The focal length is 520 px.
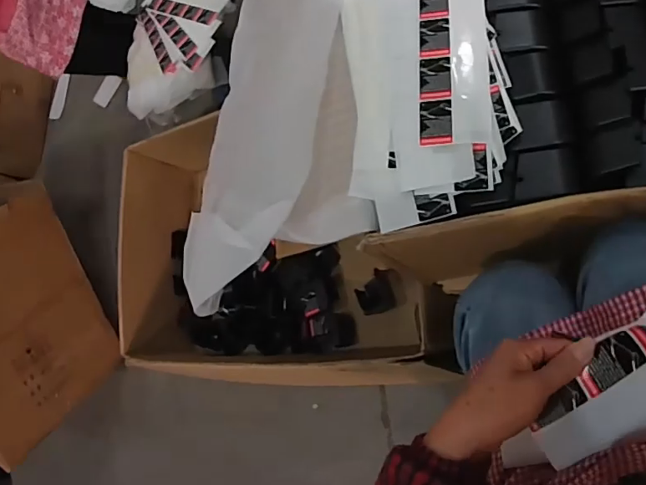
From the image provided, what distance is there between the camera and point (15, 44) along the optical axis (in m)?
1.02

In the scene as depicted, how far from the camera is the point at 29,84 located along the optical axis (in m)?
1.61

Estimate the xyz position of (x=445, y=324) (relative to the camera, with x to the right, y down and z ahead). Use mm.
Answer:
(164, 114, 684)

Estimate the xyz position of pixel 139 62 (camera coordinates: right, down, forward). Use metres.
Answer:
(-0.430, -0.392, 1.072)

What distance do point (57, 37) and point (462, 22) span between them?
1.02 metres

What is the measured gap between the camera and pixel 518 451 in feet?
1.51

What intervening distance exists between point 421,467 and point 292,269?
2.664 ft

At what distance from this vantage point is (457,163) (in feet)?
1.65

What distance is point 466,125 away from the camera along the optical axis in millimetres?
500

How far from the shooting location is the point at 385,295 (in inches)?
39.04

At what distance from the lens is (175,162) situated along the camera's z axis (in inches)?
44.85

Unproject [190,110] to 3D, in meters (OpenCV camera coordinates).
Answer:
(-0.310, -0.292, 1.127)

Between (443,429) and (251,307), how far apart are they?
745mm

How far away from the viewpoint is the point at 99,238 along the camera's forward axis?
5.288 feet

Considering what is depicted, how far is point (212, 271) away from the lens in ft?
1.92
